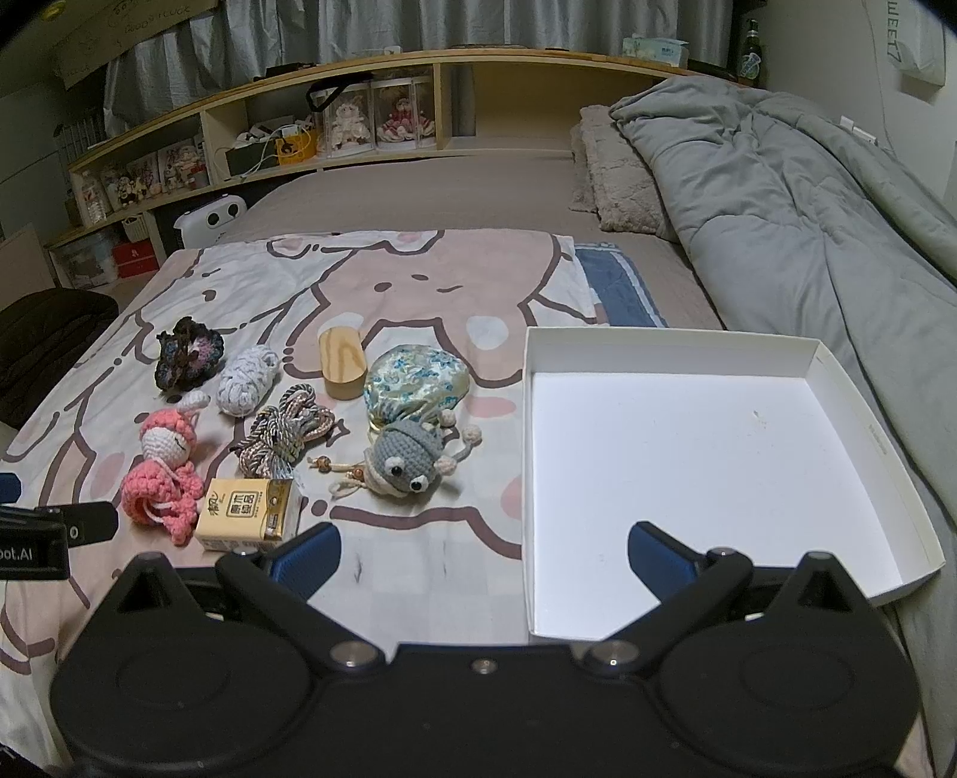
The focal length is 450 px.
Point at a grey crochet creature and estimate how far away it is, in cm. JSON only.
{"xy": [404, 463], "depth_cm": 29.5}
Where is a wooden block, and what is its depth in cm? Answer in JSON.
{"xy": [340, 344], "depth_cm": 42.6}
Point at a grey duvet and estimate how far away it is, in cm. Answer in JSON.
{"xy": [805, 230], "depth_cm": 47.3}
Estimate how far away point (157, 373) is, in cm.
37.9
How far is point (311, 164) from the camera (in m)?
1.03
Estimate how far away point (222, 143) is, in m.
0.98
